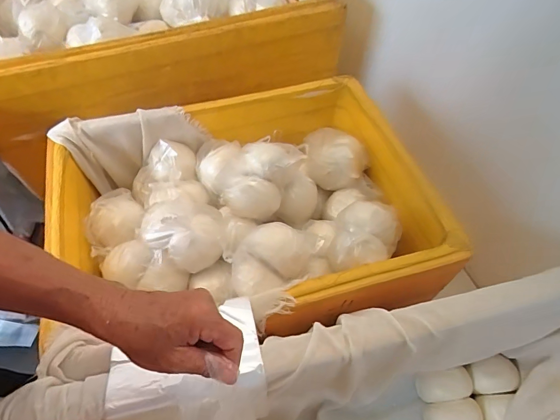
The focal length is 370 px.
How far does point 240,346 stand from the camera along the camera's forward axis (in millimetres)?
313

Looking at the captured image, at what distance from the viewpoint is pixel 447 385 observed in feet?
1.989

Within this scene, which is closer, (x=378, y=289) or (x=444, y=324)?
(x=444, y=324)

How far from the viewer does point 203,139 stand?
703mm

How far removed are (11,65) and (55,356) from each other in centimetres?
50.2

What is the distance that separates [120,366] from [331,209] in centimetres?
40.3

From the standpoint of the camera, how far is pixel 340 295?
1.619ft

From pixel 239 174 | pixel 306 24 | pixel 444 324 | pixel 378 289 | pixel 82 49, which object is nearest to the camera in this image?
pixel 444 324

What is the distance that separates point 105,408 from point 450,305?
0.406 meters

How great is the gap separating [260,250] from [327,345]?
0.160m

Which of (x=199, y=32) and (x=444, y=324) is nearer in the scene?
(x=444, y=324)

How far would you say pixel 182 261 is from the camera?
1.728 feet

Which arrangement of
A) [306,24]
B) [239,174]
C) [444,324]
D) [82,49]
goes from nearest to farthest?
[444,324], [239,174], [82,49], [306,24]

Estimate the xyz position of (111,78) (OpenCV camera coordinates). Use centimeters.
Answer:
(-31.3, -24.5, 68.8)

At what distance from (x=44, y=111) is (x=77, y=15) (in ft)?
0.914

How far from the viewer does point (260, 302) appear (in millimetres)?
469

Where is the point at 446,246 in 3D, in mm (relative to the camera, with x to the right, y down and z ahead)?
(232, 51, 517)

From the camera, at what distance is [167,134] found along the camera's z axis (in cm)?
68.0

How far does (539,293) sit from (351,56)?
1.951 feet

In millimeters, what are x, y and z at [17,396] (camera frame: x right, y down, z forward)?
(-276, 196, 389)

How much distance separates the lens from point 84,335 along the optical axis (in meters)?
0.455

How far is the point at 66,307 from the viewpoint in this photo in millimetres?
283

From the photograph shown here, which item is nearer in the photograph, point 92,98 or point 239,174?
point 239,174
